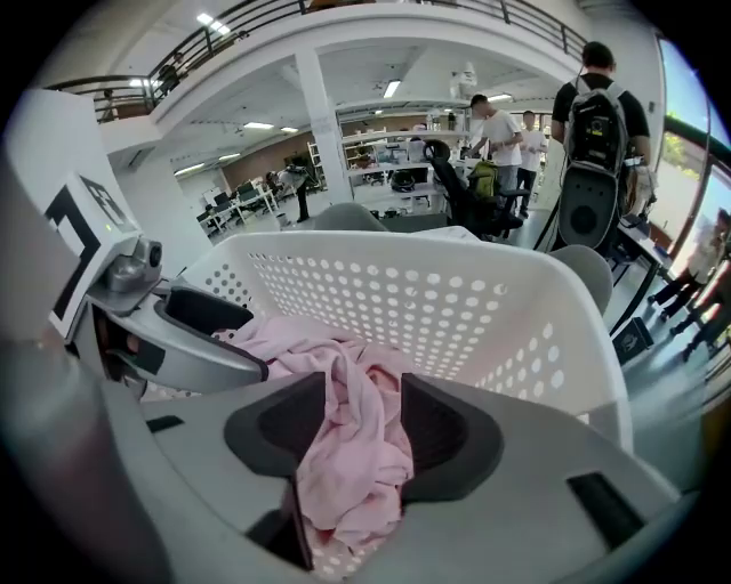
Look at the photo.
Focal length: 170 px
depth of the surface at (480, 183)
Round it. Approximately 1.4m
Which has the lower depth value, the surface at (336, 159) or the surface at (347, 199)? The surface at (336, 159)
depth from camera for the surface at (410, 153)
Round it. Approximately 1.9m
Find the depth of the surface at (391, 144). Round it. Approximately 1.8m
Is the surface at (407, 189) nearer the camera than the surface at (487, 187), or is it the reverse? The surface at (487, 187)
Checking: how far is the surface at (480, 183) from the surface at (347, 199)? Round it. Approximately 1.7m
